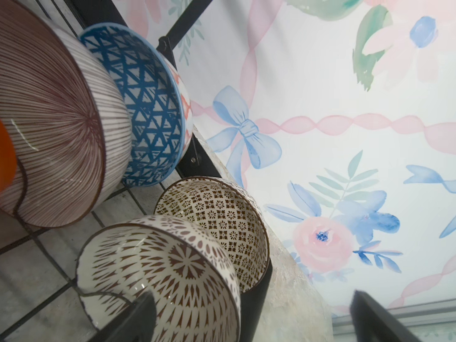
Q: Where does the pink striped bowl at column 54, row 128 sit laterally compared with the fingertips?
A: Left by 14.4 cm.
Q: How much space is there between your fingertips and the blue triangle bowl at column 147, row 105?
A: 20.6 cm.
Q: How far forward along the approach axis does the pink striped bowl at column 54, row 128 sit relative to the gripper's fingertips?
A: 9.3 cm.
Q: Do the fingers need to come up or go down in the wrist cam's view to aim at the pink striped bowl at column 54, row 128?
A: Up.
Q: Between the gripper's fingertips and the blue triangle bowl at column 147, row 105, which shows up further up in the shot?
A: The blue triangle bowl at column 147, row 105.
